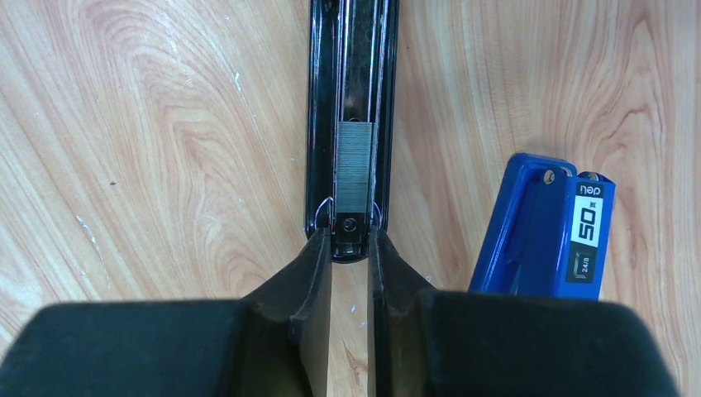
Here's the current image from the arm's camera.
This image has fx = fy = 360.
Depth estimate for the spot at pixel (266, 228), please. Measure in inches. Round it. About 6 inches
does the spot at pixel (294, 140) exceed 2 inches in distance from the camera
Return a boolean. True
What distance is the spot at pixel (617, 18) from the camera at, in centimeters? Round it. About 15 centimeters
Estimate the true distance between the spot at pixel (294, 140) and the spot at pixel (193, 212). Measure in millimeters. About 53 millimeters
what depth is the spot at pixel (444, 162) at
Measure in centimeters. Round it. About 16 centimeters
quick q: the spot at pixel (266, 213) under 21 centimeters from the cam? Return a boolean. True
